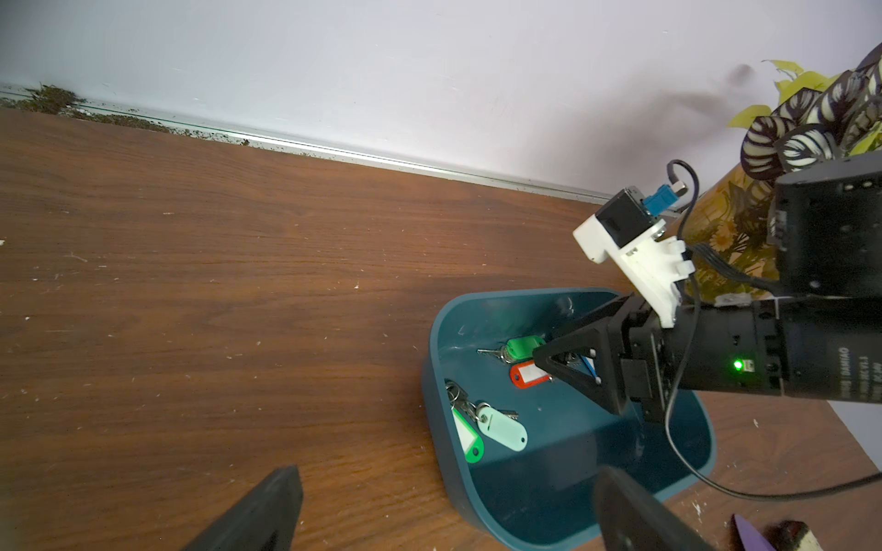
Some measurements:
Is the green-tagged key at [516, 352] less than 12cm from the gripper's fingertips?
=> No.
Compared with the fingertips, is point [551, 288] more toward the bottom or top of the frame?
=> Top.
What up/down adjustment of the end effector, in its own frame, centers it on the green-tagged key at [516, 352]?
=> Down 9.8cm.
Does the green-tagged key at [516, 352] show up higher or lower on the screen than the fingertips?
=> Higher.
